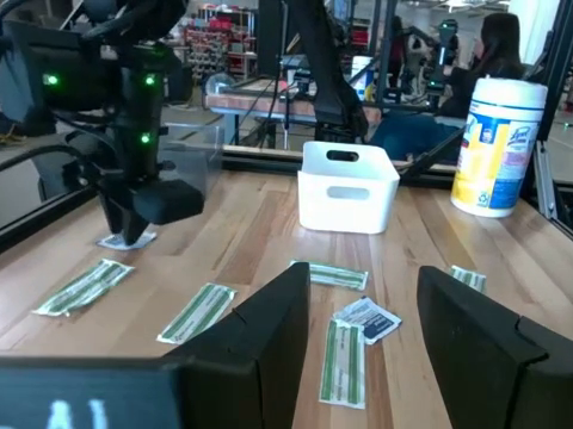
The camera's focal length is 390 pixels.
Operator: Tell me the distance from the viewpoint to the strip at (208, 304). (Unit: centimeters) No need to be exact.
Robot: 37 cm
Operator: Before approaching the strip at (208, 304), how far must I move horizontally and vertically to be lined up in centimeters? No need to be exact.
Robot: left by 14 cm, then down by 15 cm
